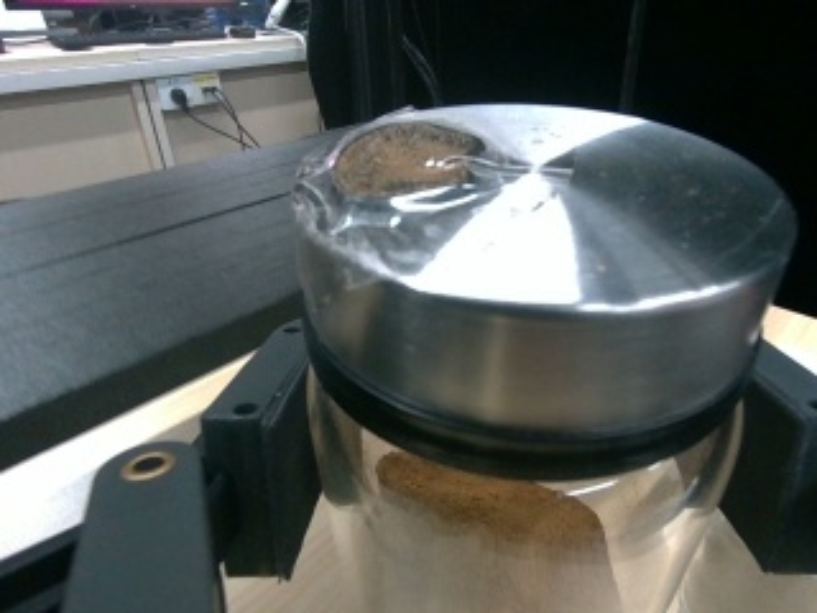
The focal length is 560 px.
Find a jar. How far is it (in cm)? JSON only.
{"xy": [545, 246], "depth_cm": 5.8}
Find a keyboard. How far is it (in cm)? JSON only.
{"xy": [134, 37], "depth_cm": 150.0}
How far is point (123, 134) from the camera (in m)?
1.407
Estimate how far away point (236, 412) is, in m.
0.072
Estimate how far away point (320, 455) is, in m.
0.079
